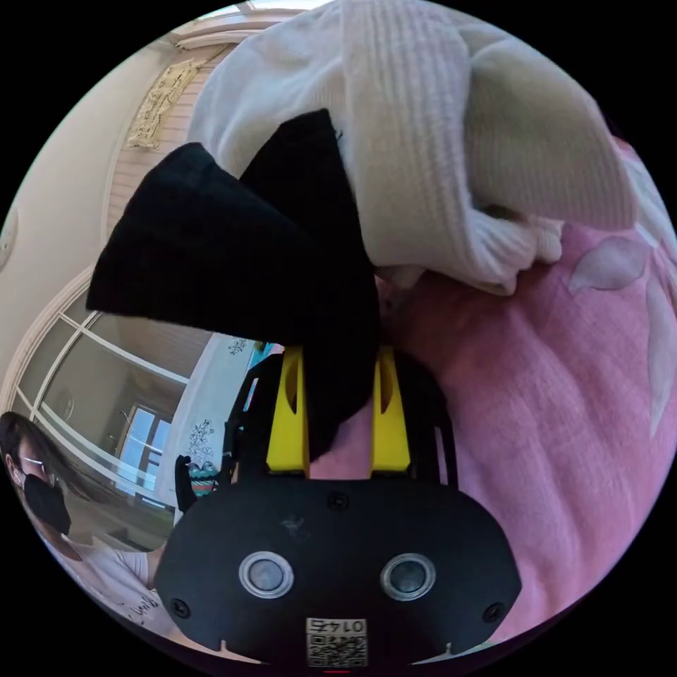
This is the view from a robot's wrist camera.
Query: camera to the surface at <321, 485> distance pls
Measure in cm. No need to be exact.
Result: 5 cm
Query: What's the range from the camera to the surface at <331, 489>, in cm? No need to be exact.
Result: 5 cm
